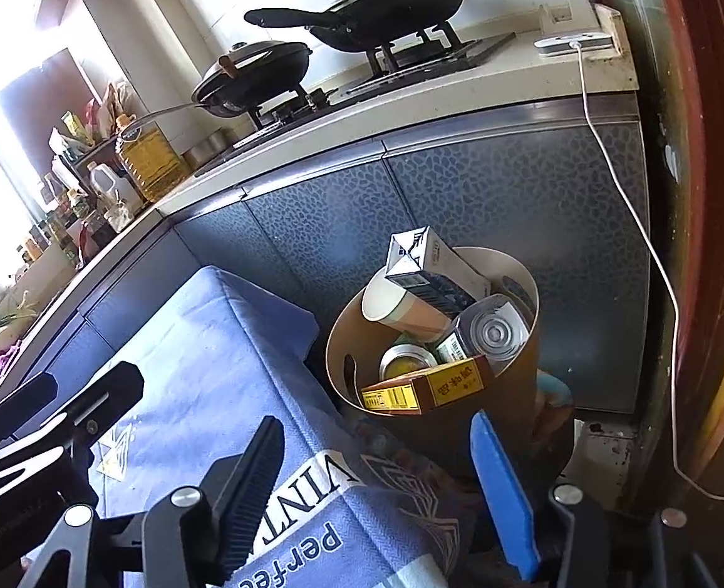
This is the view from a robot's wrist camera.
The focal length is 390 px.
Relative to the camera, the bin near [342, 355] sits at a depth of 0.391 m.
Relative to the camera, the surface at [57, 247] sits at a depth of 1.123 m.
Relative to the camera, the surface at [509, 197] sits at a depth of 0.501 m.
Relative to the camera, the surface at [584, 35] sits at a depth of 0.338 m.
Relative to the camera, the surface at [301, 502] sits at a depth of 0.225 m.
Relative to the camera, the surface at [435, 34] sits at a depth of 0.725 m.
